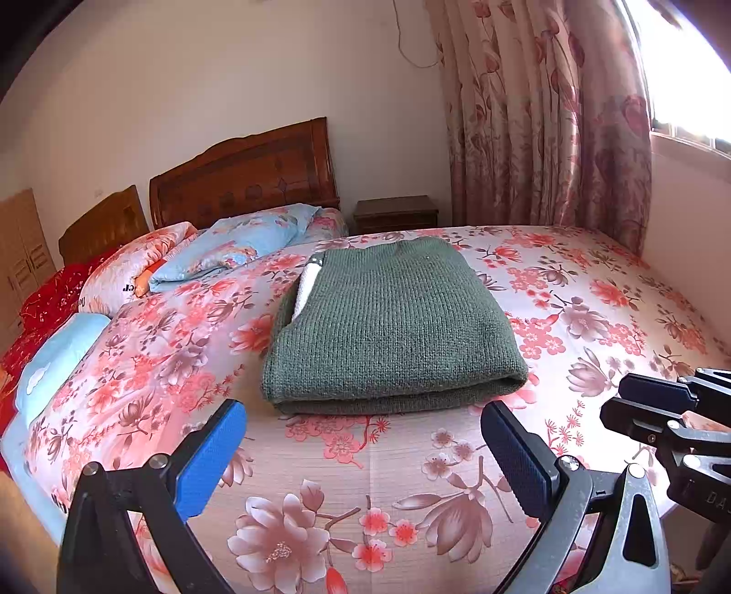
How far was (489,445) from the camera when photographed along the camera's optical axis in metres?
0.100

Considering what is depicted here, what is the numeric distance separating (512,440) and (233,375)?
28.7 centimetres

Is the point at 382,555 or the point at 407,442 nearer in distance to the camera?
the point at 382,555

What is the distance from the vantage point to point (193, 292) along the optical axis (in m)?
0.492

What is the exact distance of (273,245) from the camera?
1040mm

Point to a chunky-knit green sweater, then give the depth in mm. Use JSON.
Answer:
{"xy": [393, 327], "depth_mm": 217}

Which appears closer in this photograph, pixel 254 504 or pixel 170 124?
pixel 254 504

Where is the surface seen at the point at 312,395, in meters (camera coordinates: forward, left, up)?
(0.199, 0.037, -0.056)

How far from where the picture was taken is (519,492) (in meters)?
0.071

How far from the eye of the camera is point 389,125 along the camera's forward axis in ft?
4.716

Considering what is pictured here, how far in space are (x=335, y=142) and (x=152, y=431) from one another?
1.789 meters

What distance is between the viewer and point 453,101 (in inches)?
43.48

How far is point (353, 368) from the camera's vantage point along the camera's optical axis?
200 millimetres

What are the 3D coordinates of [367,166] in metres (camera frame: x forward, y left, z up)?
(1.605, -0.025, 0.967)

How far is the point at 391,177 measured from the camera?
1637mm

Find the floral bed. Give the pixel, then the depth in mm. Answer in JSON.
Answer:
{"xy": [594, 293], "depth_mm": 315}

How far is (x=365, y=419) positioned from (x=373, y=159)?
5.689ft

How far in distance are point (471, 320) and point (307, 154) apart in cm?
168.4

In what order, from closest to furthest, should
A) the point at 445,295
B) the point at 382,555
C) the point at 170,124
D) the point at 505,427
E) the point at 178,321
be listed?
1. the point at 505,427
2. the point at 382,555
3. the point at 445,295
4. the point at 178,321
5. the point at 170,124
